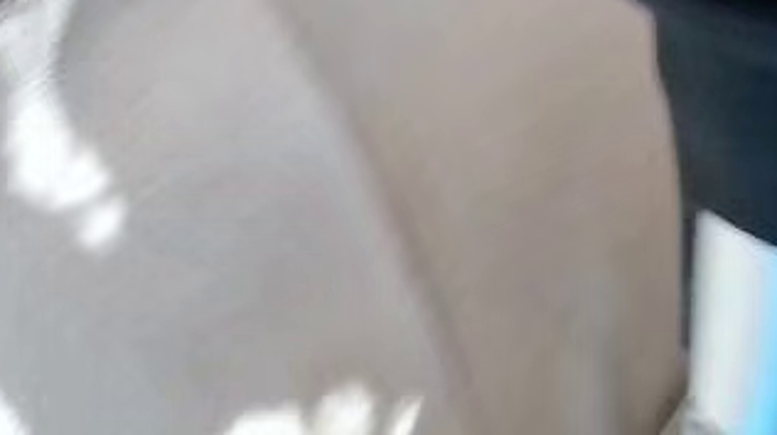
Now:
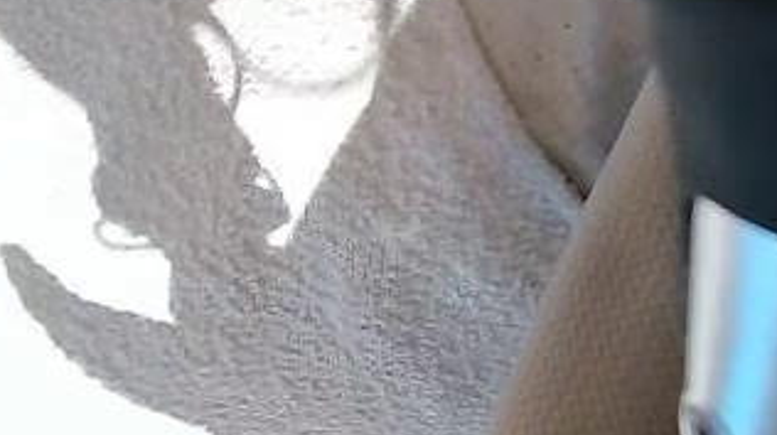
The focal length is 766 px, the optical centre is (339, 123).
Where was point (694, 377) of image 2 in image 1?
on the gripper
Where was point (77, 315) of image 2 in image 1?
out of view
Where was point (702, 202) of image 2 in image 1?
on the gripper
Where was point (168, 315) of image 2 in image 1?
out of view
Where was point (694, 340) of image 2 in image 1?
on the gripper
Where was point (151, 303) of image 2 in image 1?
out of view
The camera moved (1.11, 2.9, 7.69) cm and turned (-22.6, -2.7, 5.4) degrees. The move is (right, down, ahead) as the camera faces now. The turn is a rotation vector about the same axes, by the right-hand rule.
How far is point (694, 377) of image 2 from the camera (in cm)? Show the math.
Same point in image 1: it moves with the camera, so can't triangulate
Depth ≈ 8.6 cm
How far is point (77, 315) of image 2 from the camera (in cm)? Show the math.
Same point in image 1: out of view, so can't triangulate
Depth ≈ 40.8 cm
